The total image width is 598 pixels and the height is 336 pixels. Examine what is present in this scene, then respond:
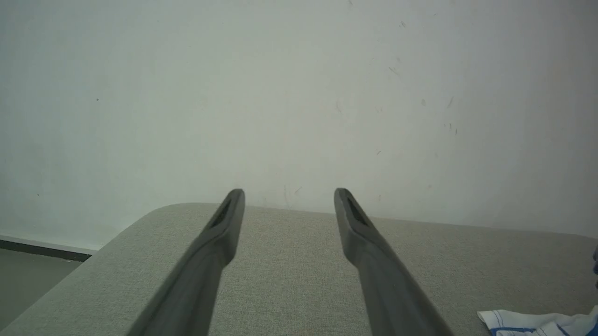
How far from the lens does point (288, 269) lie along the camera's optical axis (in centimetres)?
32.3

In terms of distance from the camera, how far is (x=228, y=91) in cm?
57.2

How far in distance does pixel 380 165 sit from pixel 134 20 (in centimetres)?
70.8

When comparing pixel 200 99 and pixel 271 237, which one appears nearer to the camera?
pixel 271 237

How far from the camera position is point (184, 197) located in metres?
0.68

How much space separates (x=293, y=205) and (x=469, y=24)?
1.982 ft

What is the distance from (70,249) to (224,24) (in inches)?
37.47

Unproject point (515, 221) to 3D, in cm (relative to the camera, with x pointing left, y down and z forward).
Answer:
(-61.7, 16.7, 62.5)

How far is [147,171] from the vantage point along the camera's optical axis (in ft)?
2.17

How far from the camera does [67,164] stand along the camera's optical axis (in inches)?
26.60

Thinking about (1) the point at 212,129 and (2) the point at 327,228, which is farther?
(1) the point at 212,129

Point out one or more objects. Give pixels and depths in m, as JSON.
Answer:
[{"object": "garment", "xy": [528, 322], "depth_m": 0.253}]

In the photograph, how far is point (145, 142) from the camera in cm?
63.3

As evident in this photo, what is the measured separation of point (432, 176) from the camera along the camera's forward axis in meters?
0.60

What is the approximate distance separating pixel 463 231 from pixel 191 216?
55.7 cm

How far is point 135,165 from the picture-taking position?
0.66m

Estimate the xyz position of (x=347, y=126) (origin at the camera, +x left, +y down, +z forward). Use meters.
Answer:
(-0.126, -0.090, 0.578)

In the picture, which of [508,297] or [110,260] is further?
[110,260]
